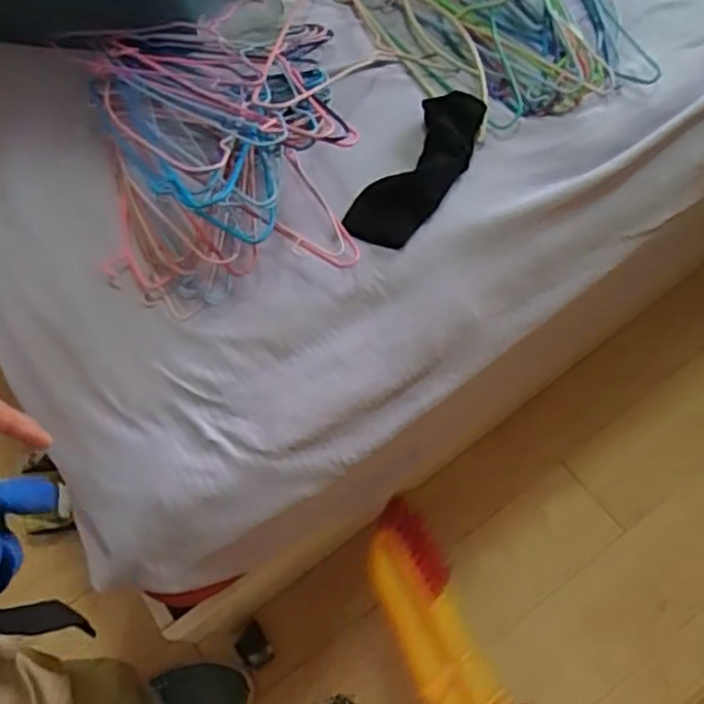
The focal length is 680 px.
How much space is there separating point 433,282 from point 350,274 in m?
0.095

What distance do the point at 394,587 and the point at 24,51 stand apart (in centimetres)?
100.7

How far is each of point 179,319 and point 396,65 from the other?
458mm

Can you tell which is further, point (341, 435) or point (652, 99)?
point (652, 99)

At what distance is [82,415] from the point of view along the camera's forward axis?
0.770 m

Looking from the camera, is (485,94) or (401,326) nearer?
(401,326)

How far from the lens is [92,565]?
0.706 metres

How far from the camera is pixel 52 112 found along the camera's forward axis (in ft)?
3.580

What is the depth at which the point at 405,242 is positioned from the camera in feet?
2.576

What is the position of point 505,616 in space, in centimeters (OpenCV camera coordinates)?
(24.2, 41.8, 111.3)

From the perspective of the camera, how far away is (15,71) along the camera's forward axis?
109.7 cm

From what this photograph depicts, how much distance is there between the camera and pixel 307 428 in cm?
73.0

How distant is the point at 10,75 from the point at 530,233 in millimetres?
903

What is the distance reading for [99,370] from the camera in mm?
782

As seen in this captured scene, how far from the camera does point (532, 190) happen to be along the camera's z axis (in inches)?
31.76

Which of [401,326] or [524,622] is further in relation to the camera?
[524,622]

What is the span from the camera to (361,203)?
82.1 cm

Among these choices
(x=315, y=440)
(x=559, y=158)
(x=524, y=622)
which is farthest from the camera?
(x=524, y=622)

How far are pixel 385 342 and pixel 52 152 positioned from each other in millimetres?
709

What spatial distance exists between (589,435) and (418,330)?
629mm

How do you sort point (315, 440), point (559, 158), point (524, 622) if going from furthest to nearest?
point (524, 622)
point (559, 158)
point (315, 440)

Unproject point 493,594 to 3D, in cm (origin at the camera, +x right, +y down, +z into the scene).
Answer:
(22.8, 39.2, 113.6)

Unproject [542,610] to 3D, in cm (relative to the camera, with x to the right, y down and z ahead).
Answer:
(30.2, 41.0, 112.1)
